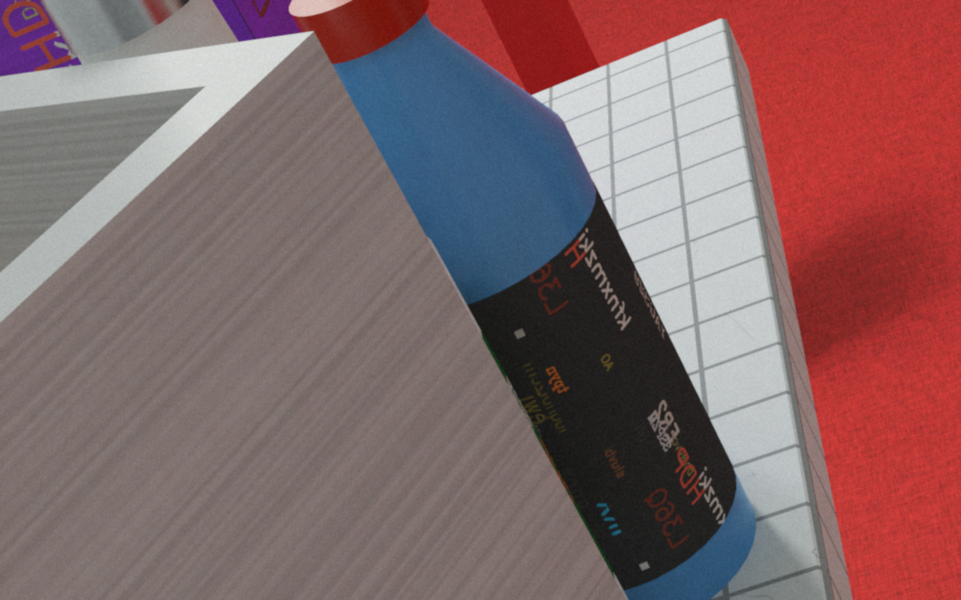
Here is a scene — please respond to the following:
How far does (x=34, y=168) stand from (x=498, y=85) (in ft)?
0.434

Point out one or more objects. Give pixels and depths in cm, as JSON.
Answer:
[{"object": "bottle", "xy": [548, 294], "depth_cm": 44.1}]

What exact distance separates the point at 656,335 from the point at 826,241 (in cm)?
169.5

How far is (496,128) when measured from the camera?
43.2 cm

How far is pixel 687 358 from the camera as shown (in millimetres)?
586

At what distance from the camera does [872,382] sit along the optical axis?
1.871m

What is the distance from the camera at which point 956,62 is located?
2333mm

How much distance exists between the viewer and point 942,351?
1862mm

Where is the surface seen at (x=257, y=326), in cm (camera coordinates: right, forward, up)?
(-3.4, 28.6, -0.4)

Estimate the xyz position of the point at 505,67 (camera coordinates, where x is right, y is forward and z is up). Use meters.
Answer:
(0.040, 2.975, 0.372)

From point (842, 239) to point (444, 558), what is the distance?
6.065ft

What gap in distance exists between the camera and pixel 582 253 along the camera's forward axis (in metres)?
0.445

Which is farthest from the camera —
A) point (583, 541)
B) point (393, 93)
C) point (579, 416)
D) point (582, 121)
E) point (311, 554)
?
point (582, 121)

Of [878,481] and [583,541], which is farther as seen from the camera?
[878,481]

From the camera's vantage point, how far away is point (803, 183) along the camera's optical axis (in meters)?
2.256

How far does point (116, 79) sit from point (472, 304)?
13.9 centimetres

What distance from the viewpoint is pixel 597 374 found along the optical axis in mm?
453

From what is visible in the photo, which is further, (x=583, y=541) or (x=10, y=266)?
(x=583, y=541)
